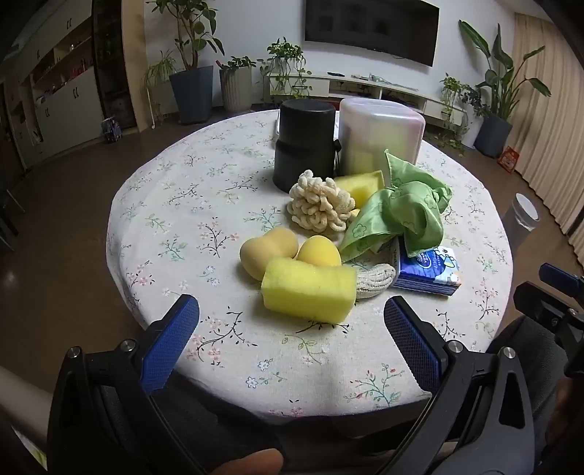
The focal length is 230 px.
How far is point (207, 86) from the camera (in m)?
1.593
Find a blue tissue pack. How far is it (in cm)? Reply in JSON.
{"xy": [429, 272], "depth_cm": 18.2}
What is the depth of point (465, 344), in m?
0.149
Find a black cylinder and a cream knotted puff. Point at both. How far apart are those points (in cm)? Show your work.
Black cylinder: pixel (304, 144), depth: about 25.2 cm
Cream knotted puff: pixel (319, 206), depth: about 23.0 cm
Difference across the image: about 7.8 cm
Depth difference = 25.2 - 23.0 = 2.2 cm
Distance = sqrt(difference across the image^2 + depth difference^2) = sqrt(7.8^2 + 2.2^2) = 8.1 cm
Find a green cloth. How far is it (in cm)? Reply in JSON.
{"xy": [396, 213], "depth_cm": 18.8}
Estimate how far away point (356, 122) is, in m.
0.235
